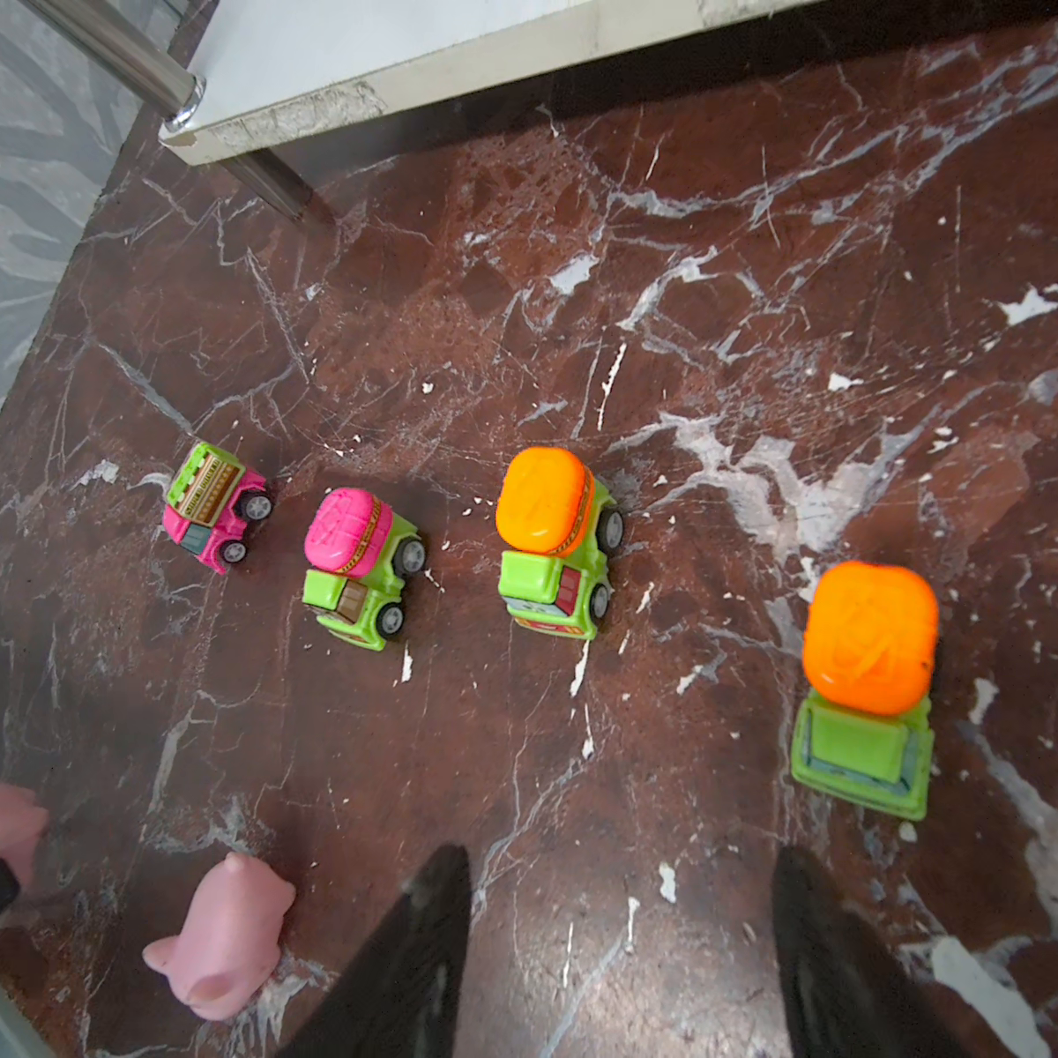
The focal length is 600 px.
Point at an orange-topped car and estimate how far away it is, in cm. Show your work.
Location: (873, 629)
Opposite edges: (856, 802), (884, 566)
Apparent size = √((884 − 856)² + (802 − 566)²) = 238 px
Physical size ≈ 5.0 cm
Distance from the camera = focal length × physical size / apparent size = 600 × 5.0 / 238 = 12.6 cm
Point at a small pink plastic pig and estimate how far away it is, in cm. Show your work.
Location: (219, 957)
Opposite edges: (190, 905), (271, 971)
Apparent size = √((271 − 190)² + (971 − 905)²) = 104 px
Physical size ≈ 3.4 cm
Distance from the camera = focal length × physical size / apparent size = 600 × 3.4 / 104 = 19.6 cm
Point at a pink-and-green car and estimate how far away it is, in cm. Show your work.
Location: (214, 501)
Opposite edges: (189, 550), (242, 465)
Apparent size = √((242 − 189)² + (550 − 465)²) = 100 px
Physical size ≈ 4.3 cm
Distance from the camera = focal length × physical size / apparent size = 600 × 4.3 / 100 = 25.8 cm
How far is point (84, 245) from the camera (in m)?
0.52
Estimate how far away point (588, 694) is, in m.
0.19
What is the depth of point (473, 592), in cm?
21.9
